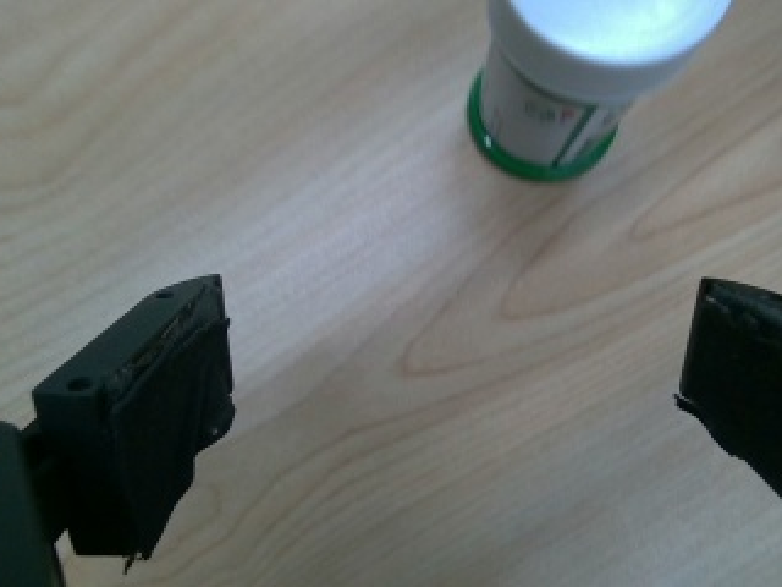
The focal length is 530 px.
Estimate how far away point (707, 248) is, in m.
0.132
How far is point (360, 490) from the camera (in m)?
0.124
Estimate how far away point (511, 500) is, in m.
0.122
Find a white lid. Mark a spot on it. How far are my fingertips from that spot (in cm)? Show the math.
Where the fingertips would meet: at (451, 324), depth ≈ 11.2 cm
White lid: at (599, 50), depth ≈ 8.4 cm
Ahead = object depth − fingertip depth = 8.4 − 11.2 = -2.8 cm
Right of the fingertips ≈ 2.1 cm
Down from the fingertips ≈ -4.5 cm
Total distance = √(ahead² + right² + down²) = √((-2.8)² + 2.1² + (-4.5)²) = 5.7 cm
